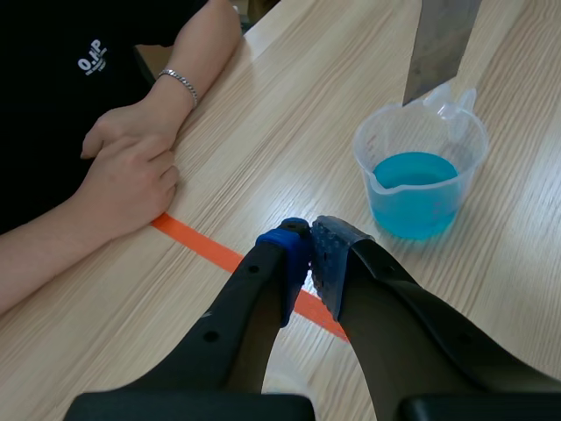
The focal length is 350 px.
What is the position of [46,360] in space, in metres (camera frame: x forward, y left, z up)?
(0.322, 0.223, -0.136)

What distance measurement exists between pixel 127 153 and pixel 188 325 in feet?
0.633

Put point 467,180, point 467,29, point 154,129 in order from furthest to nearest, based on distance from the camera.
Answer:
point 154,129, point 467,180, point 467,29

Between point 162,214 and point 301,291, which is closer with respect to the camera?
point 301,291

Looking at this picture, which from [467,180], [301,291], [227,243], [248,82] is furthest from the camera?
[248,82]

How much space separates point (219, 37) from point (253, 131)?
0.196 m

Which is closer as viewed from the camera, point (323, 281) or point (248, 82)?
point (323, 281)

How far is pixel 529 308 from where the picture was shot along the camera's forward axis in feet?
0.814

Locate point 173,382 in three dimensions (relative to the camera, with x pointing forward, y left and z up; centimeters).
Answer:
(5.5, 1.8, -2.6)

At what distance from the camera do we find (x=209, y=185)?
0.404m

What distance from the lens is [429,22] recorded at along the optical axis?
166 mm

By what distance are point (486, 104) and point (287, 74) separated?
0.262 m

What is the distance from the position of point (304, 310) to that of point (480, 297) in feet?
0.448

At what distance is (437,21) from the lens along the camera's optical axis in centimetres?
16.8

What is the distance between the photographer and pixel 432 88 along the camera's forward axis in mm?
205

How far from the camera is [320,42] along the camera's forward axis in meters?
0.523

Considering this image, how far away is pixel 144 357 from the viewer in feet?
0.986

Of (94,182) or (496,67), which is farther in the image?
(496,67)

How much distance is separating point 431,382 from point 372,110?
15.28 inches

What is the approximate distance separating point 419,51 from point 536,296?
20.0 cm

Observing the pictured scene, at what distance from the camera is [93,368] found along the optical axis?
0.307 metres

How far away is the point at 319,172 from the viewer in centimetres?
37.3

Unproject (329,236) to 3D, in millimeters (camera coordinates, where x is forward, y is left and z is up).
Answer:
(98, -13, -5)
